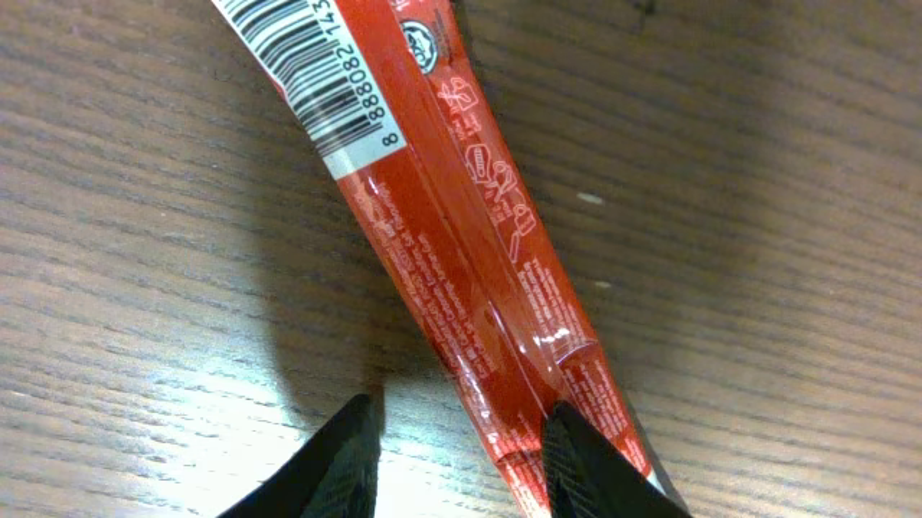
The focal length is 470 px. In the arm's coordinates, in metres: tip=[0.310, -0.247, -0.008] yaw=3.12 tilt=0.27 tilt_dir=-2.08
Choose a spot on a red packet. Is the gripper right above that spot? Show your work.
Red packet: pixel (461, 245)
Where the gripper would land: (458, 415)
Offset right in the image ≈ -0.001 m
Offset up in the image ≈ 0.038 m
Image right, in the arm's axes = (cos(yaw), sin(yaw)) = (cos(3.12), sin(3.12)) = (-1.000, 0.022)
Image up, in the arm's axes = (-sin(yaw), cos(yaw)) = (-0.022, -1.000)
Move = offset right · image right + offset up · image up = -0.001 · (-1.000, 0.022) + 0.038 · (-0.022, -1.000) = (0.000, -0.038) m
New position = tip + move = (0.310, -0.247) + (0.000, -0.038) = (0.310, -0.285) m
Length of the move = √(0.000² + (-0.038)²) = 0.038 m
Lined up (within 0.02 m)? 0.038 ≥ 0.02, so no
